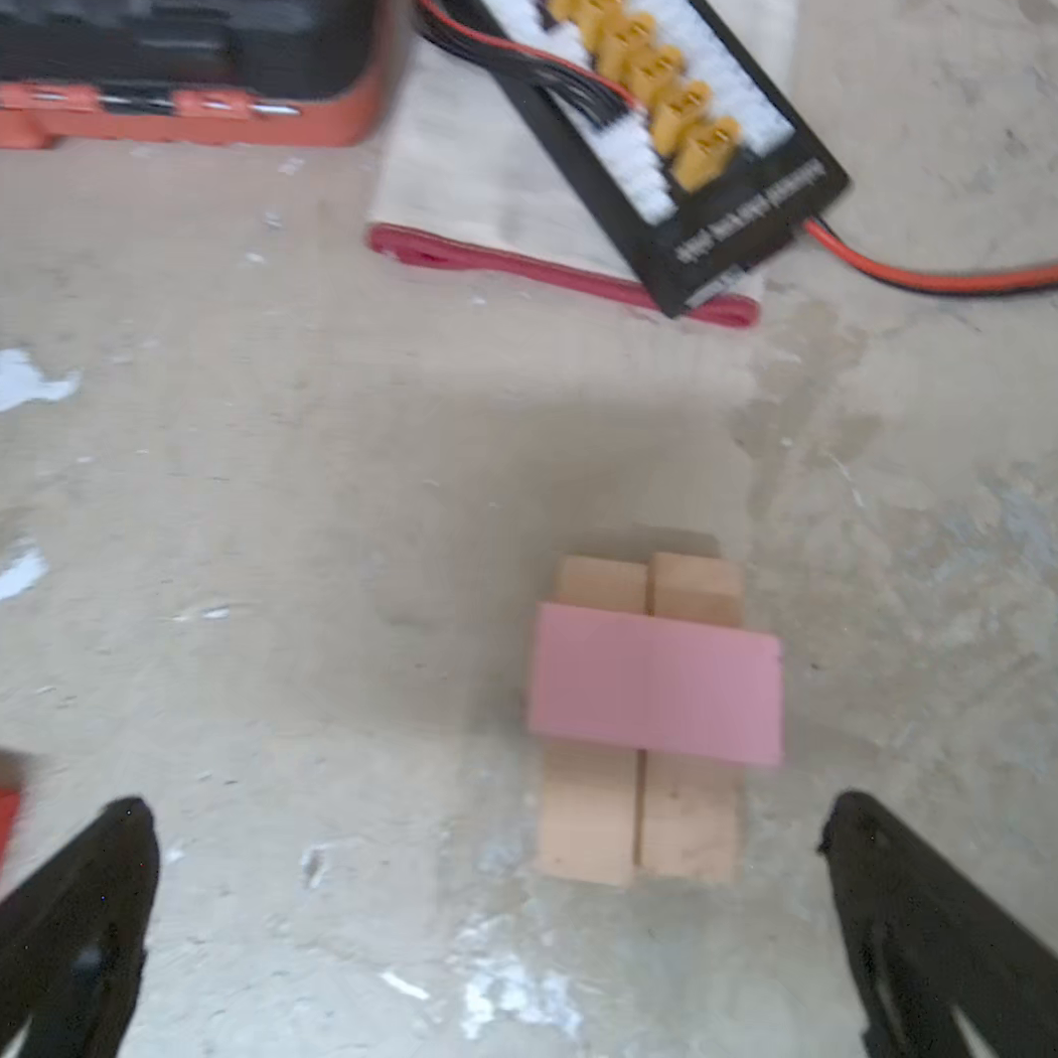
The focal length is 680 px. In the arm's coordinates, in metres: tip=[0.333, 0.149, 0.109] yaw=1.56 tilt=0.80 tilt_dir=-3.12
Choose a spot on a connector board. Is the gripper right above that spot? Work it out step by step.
Connector board: at (649, 80)
Spot straight below the gripper: (489, 770)
Error right in the picture: about 0.050 m
Error up in the picture: about 0.184 m
Picture right, in the arm's axes = (cos(yaw), sin(yaw)) = (cos(1.56), sin(1.56)) = (0.011, 1.000)
Picture up, in the arm's axes = (-sin(yaw), cos(yaw)) = (-1.000, 0.011)
Move = error right * picture right + error up * picture up = 0.050 * (0.011, 1.000) + 0.184 * (-1.000, 0.011) = (-0.183, 0.052) m
New position = tip + move = (0.333, 0.149) + (-0.183, 0.052) = (0.150, 0.201) m
Distance to move = sqrt((-0.183)^2 + 0.052^2) = 0.190 m
Lined up (within 0.02 m)? 0.190 >= 0.02, so no
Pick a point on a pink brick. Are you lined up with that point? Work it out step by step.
Pink brick: at (654, 682)
Spot straight below the gripper: (489, 770)
Error right in the picture: about 0.041 m
Error up in the picture: about 0.021 m
Picture right, in the arm's axes = (cos(yaw), sin(yaw)) = (cos(1.56), sin(1.56)) = (0.011, 1.000)
Picture up, in the arm's axes = (-sin(yaw), cos(yaw)) = (-1.000, 0.011)
Move = error right * picture right + error up * picture up = 0.041 * (0.011, 1.000) + 0.021 * (-1.000, 0.011) = (-0.021, 0.041) m
New position = tip + move = (0.333, 0.149) + (-0.021, 0.041) = (0.312, 0.190) m
Distance to move = sqrt((-0.021)^2 + 0.041^2) = 0.046 m
Lined up (within 0.02 m)? 0.046 >= 0.02, so no
